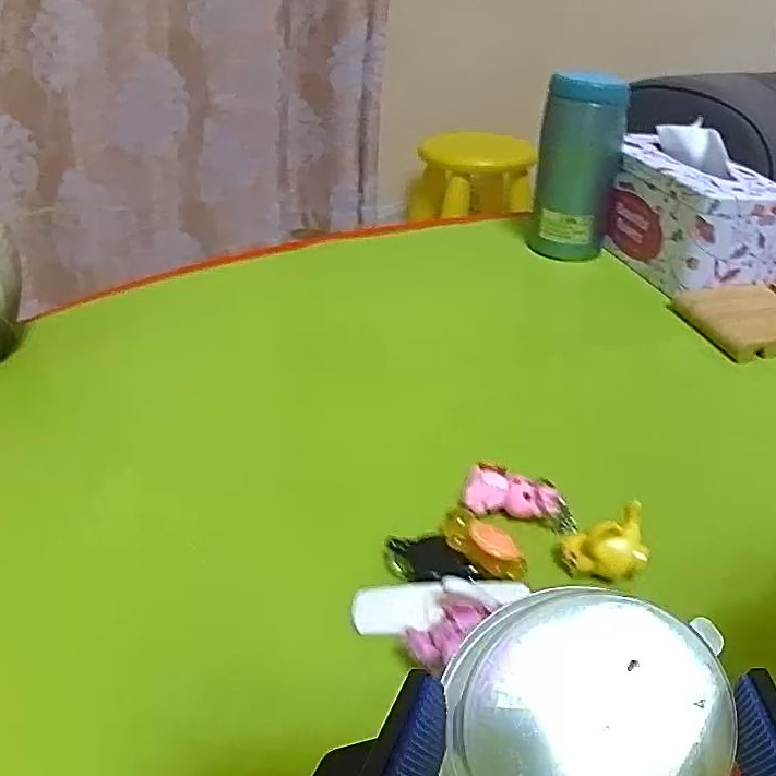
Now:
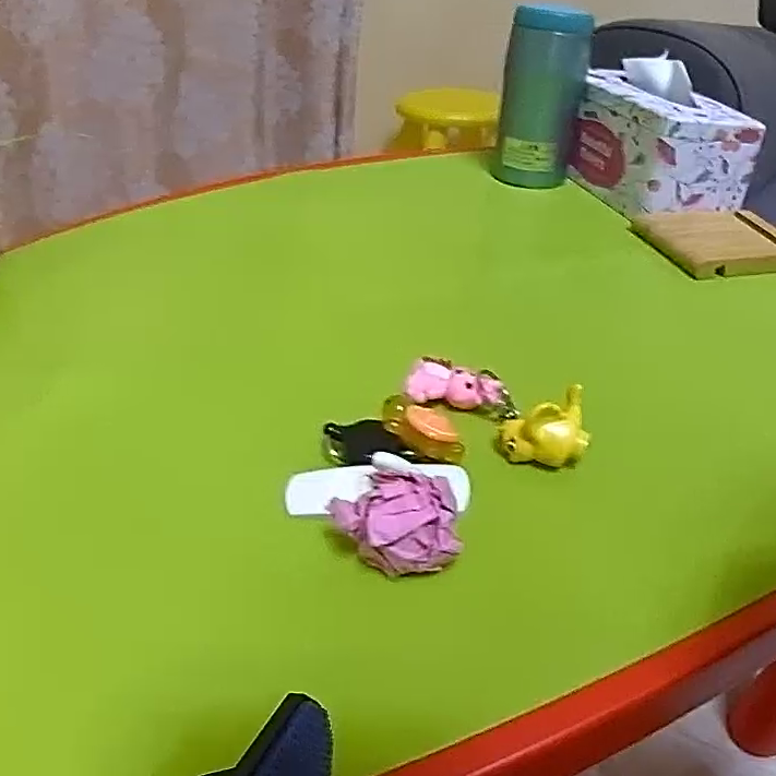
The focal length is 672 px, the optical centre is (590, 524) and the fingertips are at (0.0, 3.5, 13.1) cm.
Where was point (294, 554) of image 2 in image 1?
[364, 672]
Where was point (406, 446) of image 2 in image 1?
[470, 564]
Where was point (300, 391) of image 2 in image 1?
[356, 490]
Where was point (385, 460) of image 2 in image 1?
[455, 586]
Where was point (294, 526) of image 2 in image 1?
[363, 644]
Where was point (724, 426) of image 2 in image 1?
[771, 524]
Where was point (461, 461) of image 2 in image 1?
[524, 577]
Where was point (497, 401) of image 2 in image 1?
[554, 511]
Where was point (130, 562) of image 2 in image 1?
[198, 678]
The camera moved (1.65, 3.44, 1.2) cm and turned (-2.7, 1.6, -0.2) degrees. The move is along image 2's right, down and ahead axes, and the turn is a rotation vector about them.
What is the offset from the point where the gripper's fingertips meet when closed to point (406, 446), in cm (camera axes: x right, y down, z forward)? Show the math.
In image 1: (470, 564)
Lens distortion: small
Corrected for the turn = (470, 564) rotated by (2.7, -1.6, 0.2) degrees = (451, 532)
Parallax in y = 532 - 446 = 86 px
Pixels from centre = 532 - 524 = 8 px
Depth = (focal length * move down - pixels from centre * move ahead) / parallax = (672 * 3.44 - 8 * 1.2) / 86 = (2311.68 - 9.6) / 86 = 2302.08 / 86 = 26.8 cm
Right of the camera ≈ -7.5 cm
Down from the camera ≈ -3.2 cm
From the fingertips = (right, down, depth) - fingertips = (-7.5, -3.2, 26.8) - (0.0, 3.5, 13.1) = (-7.5, -6.7, 13.7) cm
Between the fingers? no
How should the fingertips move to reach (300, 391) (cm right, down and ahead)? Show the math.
In image 1: (356, 490)
Lens distortion: too large to triangulate
Depth by eye ≈ 29.4 cm
Right of the camera ≈ -13.8 cm
Down from the camera ≈ -6.4 cm
From the fingertips = (right, down, depth) - fingertips = (-13.8, -6.4, 29.4) - (0.0, 3.5, 13.1) = (-13.8, -9.9, 16.3) cm
Between the fingers? no
